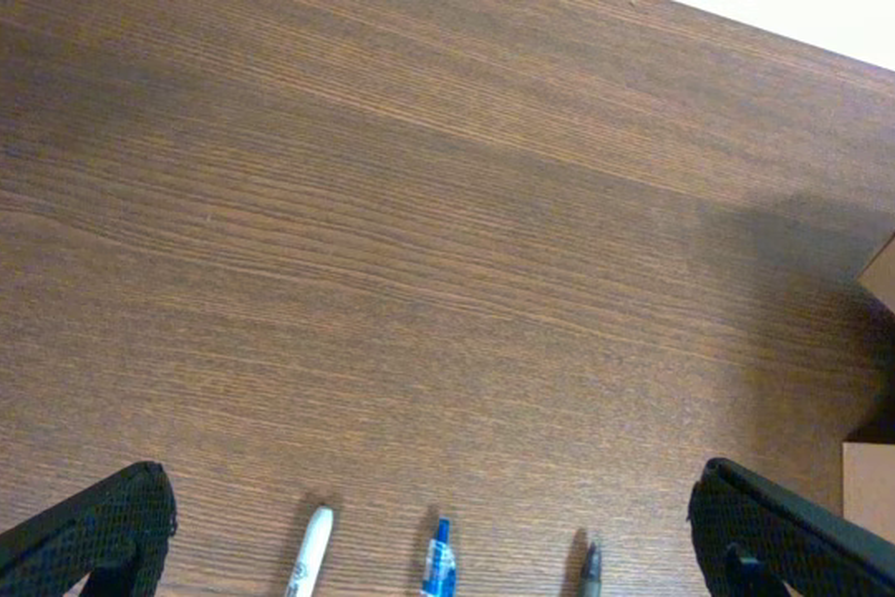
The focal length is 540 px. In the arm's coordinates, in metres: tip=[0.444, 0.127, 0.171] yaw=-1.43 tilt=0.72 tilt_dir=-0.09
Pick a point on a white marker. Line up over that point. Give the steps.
White marker: at (319, 529)
Spot straight below the gripper: (366, 452)
Offset right in the picture ≈ -0.021 m
Offset up in the picture ≈ -0.034 m
Picture right, in the arm's axes = (cos(yaw), sin(yaw)) = (cos(-1.43), sin(-1.43)) = (0.140, -0.990)
Picture up, in the arm's axes = (-sin(yaw), cos(yaw)) = (0.990, 0.140)
Move = offset right * picture right + offset up * picture up = -0.021 * (0.140, -0.990) + (-0.034) * (0.990, 0.140) = (-0.037, 0.016) m
New position = tip + move = (0.444, 0.127) + (-0.037, 0.016) = (0.407, 0.143) m
Distance to move = sqrt((-0.037)^2 + 0.016^2) = 0.040 m
Lined up before moving (within 0.02 m)? 0.040 >= 0.02, so no
